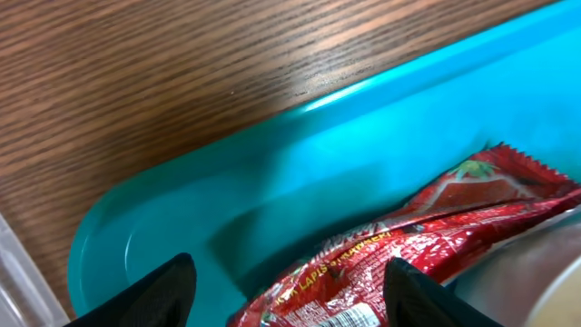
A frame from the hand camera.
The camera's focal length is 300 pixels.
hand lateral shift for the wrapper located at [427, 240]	5.8 centimeters right
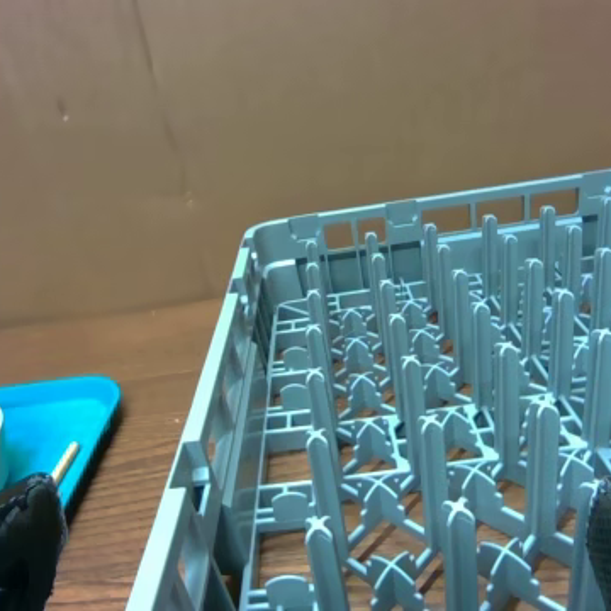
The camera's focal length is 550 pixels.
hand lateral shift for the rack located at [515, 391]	10.8 centimeters right
